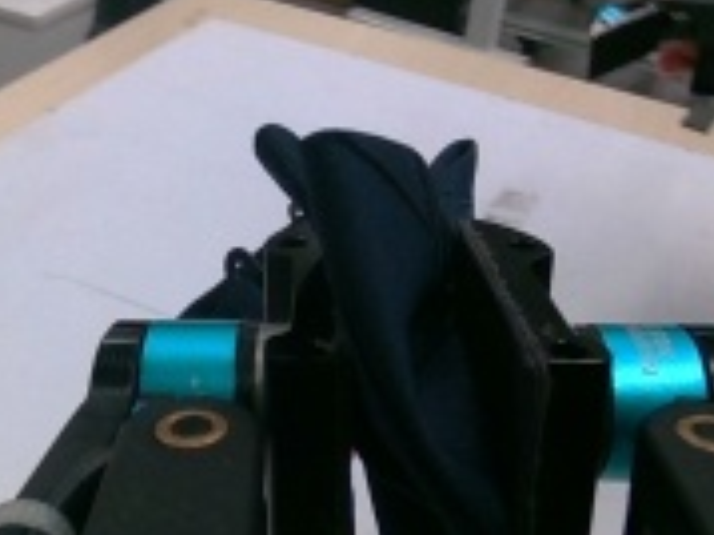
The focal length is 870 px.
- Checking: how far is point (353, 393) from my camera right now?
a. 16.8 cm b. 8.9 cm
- b
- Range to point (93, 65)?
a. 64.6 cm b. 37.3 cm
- a
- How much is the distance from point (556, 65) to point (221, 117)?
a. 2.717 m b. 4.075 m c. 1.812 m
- c
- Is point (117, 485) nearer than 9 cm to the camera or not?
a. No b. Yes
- b
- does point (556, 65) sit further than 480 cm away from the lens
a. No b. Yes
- a
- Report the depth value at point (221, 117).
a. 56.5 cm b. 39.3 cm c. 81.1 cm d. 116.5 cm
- a
